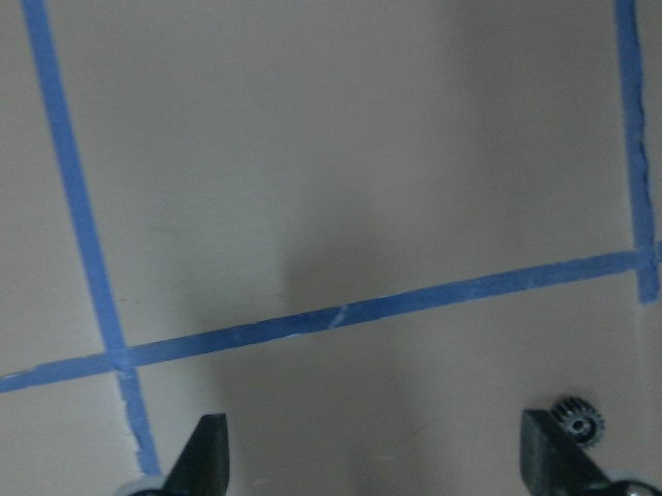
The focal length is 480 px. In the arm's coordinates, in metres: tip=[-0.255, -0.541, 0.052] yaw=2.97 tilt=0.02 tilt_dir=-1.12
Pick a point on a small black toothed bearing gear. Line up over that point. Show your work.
Small black toothed bearing gear: at (575, 413)
Going straight down, the gripper lands at: (362, 359)
Error right in the image ~ 0.098 m
Error up in the image ~ -0.028 m
Image right, in the arm's axes = (cos(yaw), sin(yaw)) = (cos(2.97), sin(2.97)) = (-0.985, 0.171)
Image up, in the arm's axes = (-sin(yaw), cos(yaw)) = (-0.171, -0.985)
Move = error right * image right + error up * image up = 0.098 * (-0.985, 0.171) + (-0.028) * (-0.171, -0.985) = (-0.092, 0.044) m
Goal = tip + move = (-0.255, -0.541) + (-0.092, 0.044) = (-0.347, -0.497) m
Length of the move = sqrt((-0.092)**2 + 0.044**2) = 0.102 m
Already lined up (within 0.02 m)? 0.102 >= 0.02, so no
